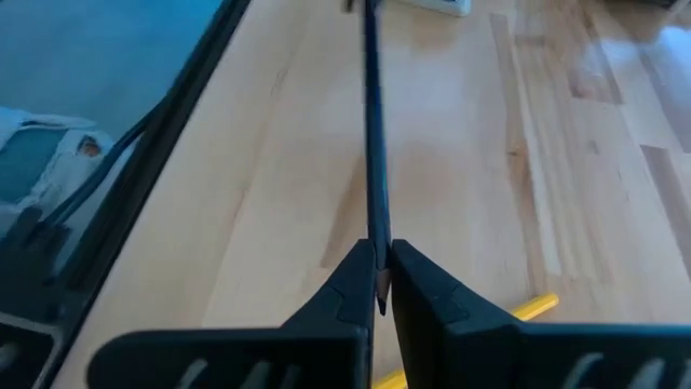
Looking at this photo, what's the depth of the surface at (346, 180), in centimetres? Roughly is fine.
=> The distance from the camera to the surface at (346, 180) is 21 cm.
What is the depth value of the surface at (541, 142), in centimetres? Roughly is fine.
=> The surface at (541, 142) appears at a camera distance of 24 cm.
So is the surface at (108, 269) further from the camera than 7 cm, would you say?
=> yes
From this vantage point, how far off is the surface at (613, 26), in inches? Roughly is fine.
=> The surface at (613, 26) has a depth from the camera of 13 in.
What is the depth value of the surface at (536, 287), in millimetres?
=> Seen from the camera, the surface at (536, 287) lies at a depth of 186 mm.
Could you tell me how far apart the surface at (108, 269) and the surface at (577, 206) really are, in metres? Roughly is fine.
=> The direct distance between the surface at (108, 269) and the surface at (577, 206) works out to 0.26 m.
